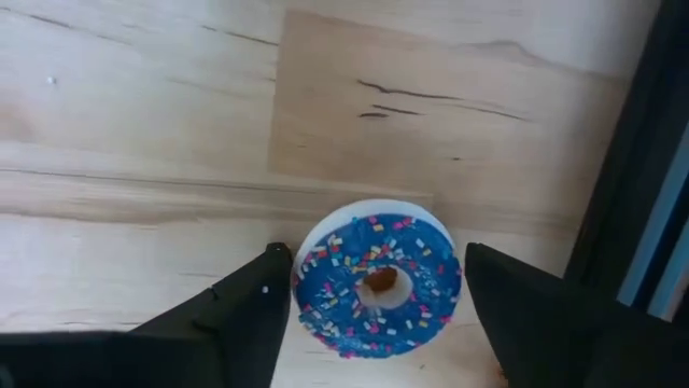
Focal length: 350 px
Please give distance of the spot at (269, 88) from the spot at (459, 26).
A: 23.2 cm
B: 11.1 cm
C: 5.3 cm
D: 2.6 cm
C

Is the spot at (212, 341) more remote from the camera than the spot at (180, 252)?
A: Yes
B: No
B

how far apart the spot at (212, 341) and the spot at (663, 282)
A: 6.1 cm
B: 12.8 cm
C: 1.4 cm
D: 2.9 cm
B

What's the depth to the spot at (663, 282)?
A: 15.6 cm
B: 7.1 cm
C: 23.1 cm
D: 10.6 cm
D

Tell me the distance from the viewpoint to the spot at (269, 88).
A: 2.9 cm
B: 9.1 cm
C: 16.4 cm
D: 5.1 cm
B

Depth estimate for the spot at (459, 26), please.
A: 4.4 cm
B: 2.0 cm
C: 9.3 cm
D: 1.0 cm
C

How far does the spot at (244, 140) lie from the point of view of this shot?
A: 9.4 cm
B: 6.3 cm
A

